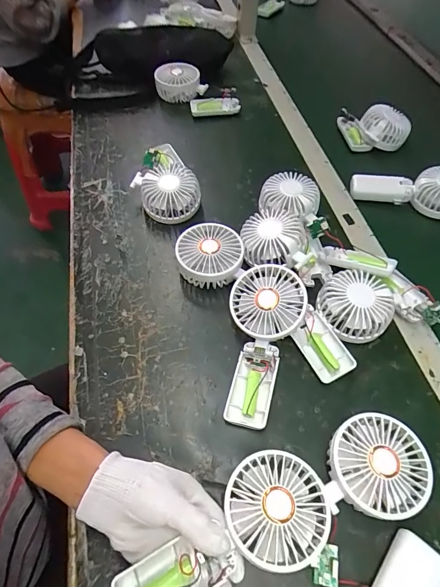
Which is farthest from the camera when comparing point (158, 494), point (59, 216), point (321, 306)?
point (59, 216)

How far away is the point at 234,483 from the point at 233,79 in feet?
2.826

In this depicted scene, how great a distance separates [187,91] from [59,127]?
2.144 feet

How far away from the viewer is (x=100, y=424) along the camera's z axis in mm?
378

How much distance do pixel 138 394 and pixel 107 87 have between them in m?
0.702

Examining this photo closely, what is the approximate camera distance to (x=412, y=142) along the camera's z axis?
67.6 cm

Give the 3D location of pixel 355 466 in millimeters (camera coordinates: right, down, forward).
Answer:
(124, 157, 325)

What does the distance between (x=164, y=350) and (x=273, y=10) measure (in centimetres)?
131.1

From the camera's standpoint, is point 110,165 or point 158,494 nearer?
point 158,494

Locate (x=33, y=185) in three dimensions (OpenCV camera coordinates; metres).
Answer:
(-0.736, -0.428, 1.408)

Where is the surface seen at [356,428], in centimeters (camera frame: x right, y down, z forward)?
(13.2, 13.1, 34.6)

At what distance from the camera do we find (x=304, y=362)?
416 mm

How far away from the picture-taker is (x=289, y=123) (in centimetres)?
71.2

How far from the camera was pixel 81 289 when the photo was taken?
473 millimetres

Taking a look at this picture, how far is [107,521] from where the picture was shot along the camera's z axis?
0.286 meters

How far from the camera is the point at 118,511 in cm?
28.2

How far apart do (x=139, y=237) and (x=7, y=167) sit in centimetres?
181.6

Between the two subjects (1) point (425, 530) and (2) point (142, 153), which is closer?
(1) point (425, 530)

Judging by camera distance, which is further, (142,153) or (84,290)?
(142,153)

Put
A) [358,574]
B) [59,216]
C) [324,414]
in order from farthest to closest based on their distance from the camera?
[59,216]
[324,414]
[358,574]

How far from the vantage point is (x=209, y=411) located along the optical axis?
38.8 centimetres

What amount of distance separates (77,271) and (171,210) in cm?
16.0

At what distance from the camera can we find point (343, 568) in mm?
313
